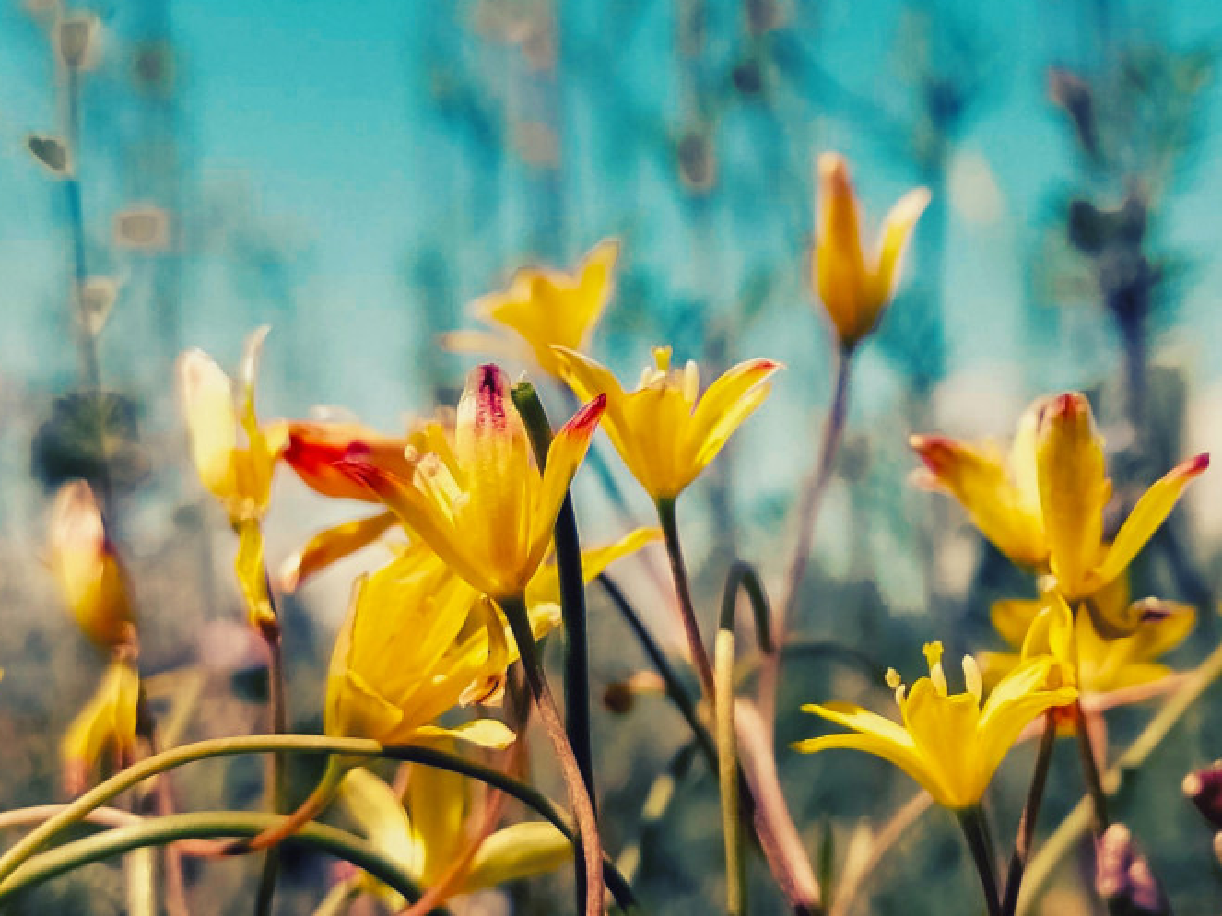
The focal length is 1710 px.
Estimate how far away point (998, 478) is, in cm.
14.8
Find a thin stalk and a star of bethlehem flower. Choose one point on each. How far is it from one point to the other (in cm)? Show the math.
Thin stalk: pixel (268, 861), depth ≈ 13.5 cm
Star of bethlehem flower: pixel (1057, 502), depth ≈ 13.5 cm
Offset in the image plane ≈ 6.9 cm
Depth offset = 13.5 − 13.5 = 0.0 cm
Distance = √(offset in the image plane² + depth offset²) = √(6.9² + 0.0²) = 6.9 cm
